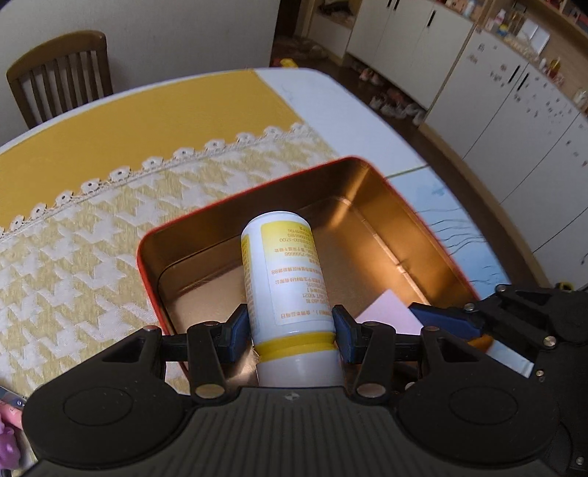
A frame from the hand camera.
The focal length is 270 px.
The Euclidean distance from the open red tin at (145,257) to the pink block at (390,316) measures 15.4 cm.
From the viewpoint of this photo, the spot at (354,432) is 4.7 cm away.
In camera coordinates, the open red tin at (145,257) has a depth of 14.4 cm.
